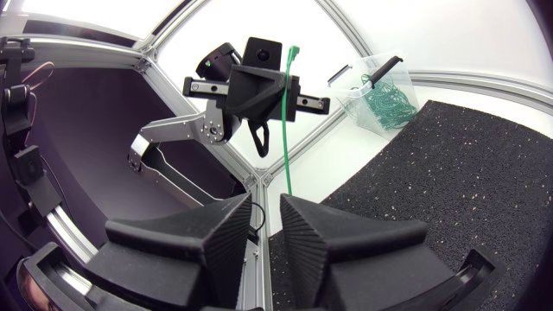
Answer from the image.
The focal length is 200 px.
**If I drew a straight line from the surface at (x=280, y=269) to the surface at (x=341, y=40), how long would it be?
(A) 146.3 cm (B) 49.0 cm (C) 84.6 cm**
(C) 84.6 cm

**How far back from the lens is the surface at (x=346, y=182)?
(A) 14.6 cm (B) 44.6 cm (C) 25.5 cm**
(B) 44.6 cm

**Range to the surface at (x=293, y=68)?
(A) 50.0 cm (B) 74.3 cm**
(B) 74.3 cm

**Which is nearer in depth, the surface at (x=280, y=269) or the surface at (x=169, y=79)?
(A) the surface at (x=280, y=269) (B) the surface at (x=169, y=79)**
(A) the surface at (x=280, y=269)

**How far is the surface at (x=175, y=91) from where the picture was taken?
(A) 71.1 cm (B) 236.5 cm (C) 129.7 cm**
(A) 71.1 cm

